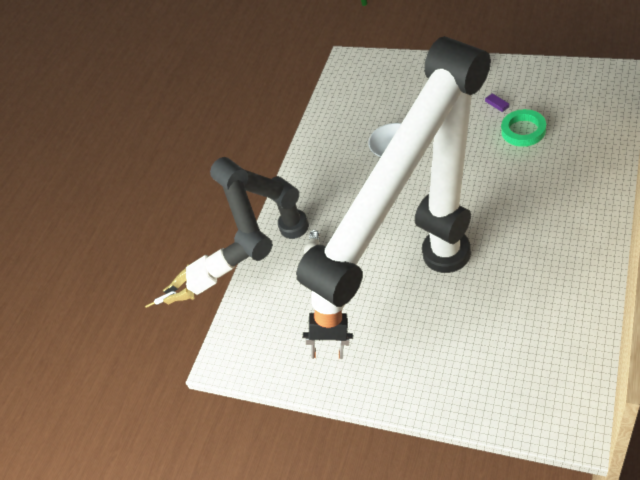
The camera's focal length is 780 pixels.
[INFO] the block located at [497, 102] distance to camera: 210 cm
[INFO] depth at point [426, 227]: 173 cm
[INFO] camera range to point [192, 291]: 174 cm
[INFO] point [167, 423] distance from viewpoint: 253 cm
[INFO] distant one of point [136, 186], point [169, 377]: point [136, 186]
